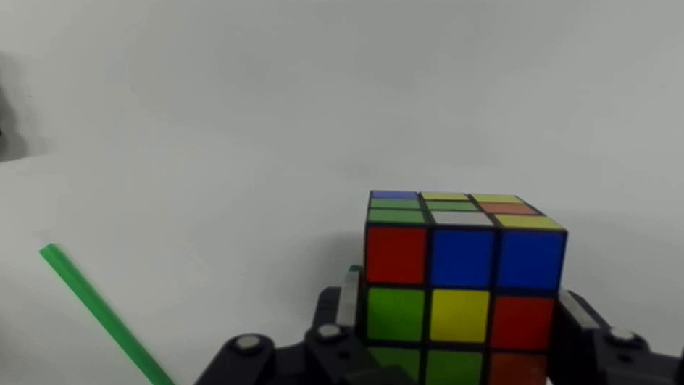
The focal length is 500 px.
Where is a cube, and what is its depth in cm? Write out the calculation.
Location: (464, 250)
Opposite edges: (361, 288), (554, 302)
Apparent span = √((554 - 361)² + (302 - 288)²) = 194 px
Real span ≈ 5.7 cm
Distance = focal length × real span / apparent span = 500 × 5.7 / 194 = 14.7 cm
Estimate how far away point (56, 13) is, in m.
0.225
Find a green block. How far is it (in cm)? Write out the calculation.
Location: (395, 304)
Opposite edges: (367, 313), (423, 316)
Apparent span = √((423 - 367)² + (316 - 313)²) = 56 px
Real span ≈ 1.7 cm
Distance = focal length × real span / apparent span = 500 × 1.7 / 56 = 15.2 cm
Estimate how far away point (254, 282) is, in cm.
26.1
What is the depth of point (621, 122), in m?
0.206
